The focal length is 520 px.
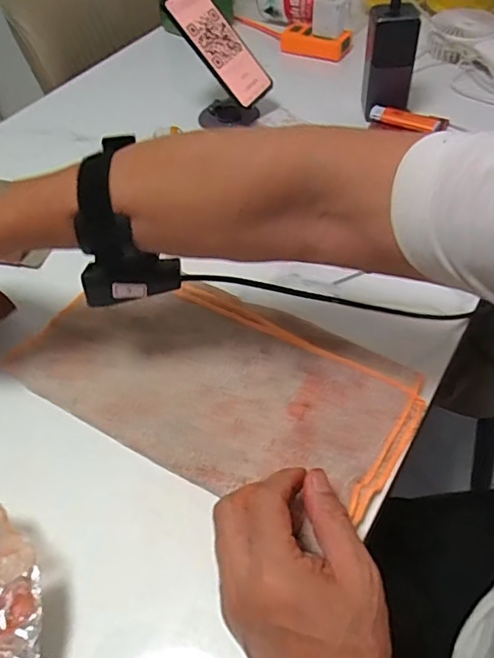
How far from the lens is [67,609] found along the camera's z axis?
35.1 cm

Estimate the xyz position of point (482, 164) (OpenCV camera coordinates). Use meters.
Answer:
(0.107, -0.075, 0.236)

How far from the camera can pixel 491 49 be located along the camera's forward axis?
703mm

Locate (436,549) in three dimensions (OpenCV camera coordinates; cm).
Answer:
(19.9, 23.0, 56.9)

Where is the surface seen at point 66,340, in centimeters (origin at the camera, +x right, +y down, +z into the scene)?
(-16.4, 1.0, 47.7)

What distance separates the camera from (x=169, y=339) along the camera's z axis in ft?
1.544

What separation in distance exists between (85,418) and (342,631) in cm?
24.8

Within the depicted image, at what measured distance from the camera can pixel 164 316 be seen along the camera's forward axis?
0.483 metres

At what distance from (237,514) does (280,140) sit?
22.1 centimetres

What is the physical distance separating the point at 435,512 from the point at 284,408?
0.280 metres

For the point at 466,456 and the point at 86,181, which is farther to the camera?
the point at 466,456

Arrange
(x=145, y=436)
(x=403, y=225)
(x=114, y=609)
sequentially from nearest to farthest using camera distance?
(x=403, y=225)
(x=114, y=609)
(x=145, y=436)

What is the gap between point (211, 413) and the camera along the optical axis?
16.68 inches

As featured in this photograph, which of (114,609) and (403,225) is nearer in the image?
(403,225)

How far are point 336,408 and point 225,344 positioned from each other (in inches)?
4.41

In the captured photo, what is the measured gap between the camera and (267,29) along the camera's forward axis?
83.9cm

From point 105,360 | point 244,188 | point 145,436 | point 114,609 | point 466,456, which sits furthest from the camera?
point 466,456

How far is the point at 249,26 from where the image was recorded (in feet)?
2.798

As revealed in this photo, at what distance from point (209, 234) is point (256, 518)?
0.169 metres

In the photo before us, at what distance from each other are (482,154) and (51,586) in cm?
36.5

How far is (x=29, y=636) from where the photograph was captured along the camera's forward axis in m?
0.309

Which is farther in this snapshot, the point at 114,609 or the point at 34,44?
the point at 34,44

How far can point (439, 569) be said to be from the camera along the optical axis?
558mm
